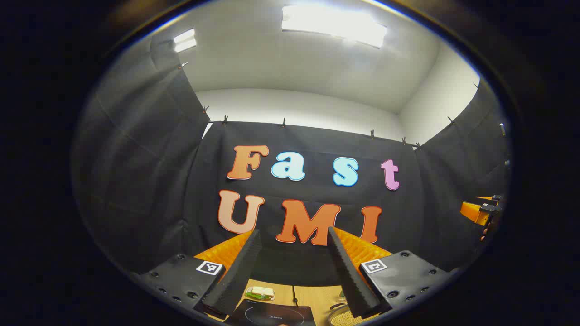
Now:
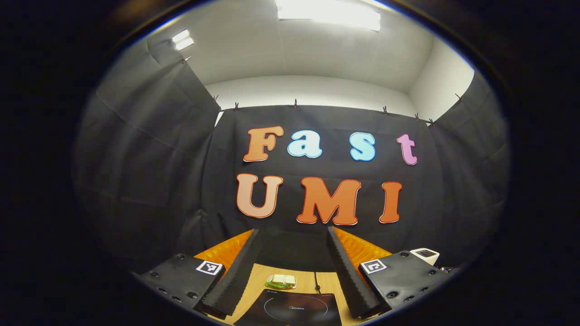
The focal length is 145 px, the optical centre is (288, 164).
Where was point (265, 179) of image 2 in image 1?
[247, 198]
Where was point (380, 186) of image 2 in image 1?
[359, 210]
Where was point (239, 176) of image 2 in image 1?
[222, 192]
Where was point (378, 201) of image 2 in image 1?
[356, 224]
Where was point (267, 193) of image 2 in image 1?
[248, 211]
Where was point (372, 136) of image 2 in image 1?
[356, 162]
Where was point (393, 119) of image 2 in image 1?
[379, 143]
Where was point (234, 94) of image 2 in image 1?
[224, 105]
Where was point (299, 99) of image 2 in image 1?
[288, 117]
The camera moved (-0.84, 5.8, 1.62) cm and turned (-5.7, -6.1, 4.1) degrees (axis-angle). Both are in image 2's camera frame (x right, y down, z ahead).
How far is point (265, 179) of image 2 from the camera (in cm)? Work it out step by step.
Match in image 1: (247, 198)
Lens distortion: too large to triangulate
Depth ~ 84.8 cm
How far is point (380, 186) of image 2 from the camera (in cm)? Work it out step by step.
Match in image 1: (359, 210)
Lens distortion: too large to triangulate
Depth ~ 67.4 cm
